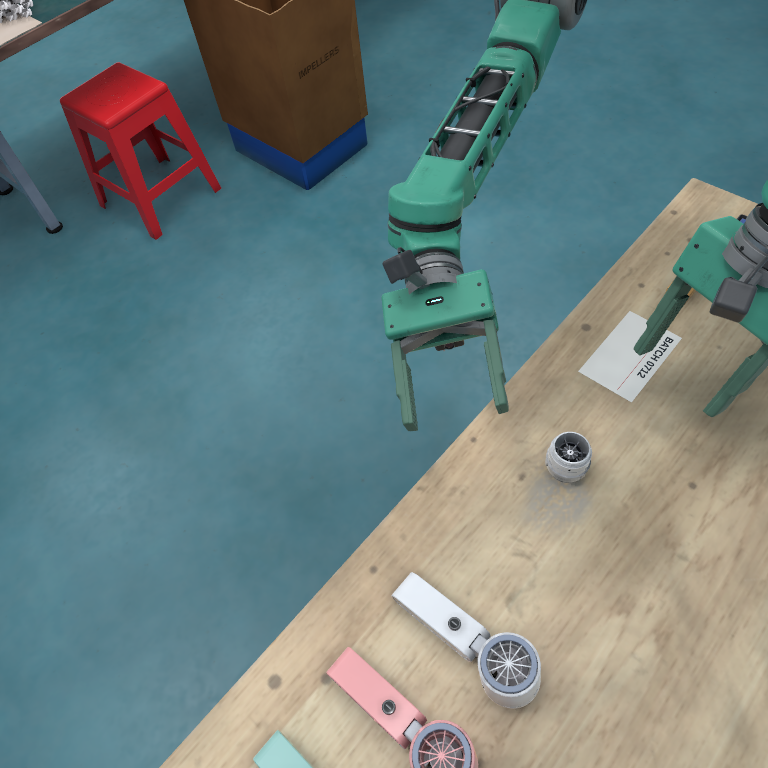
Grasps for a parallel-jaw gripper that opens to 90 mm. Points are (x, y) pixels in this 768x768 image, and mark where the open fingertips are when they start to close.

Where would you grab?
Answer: [[537, 453], [598, 472]]

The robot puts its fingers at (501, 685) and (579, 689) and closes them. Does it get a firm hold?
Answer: No

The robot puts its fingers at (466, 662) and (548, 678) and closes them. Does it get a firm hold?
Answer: Yes

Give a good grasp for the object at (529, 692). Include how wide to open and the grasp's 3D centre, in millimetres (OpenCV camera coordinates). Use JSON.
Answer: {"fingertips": [[468, 653], [548, 689]], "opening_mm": 81, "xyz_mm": [119, 276, 643]}

